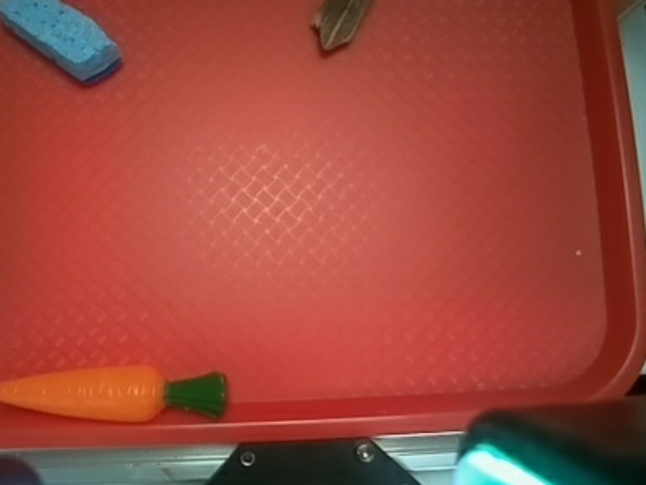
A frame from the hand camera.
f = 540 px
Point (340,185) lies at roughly 321 mm from the camera.
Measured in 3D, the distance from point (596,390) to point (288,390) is 175 mm.
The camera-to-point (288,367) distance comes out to 299 mm.
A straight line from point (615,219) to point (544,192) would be 44 mm long.
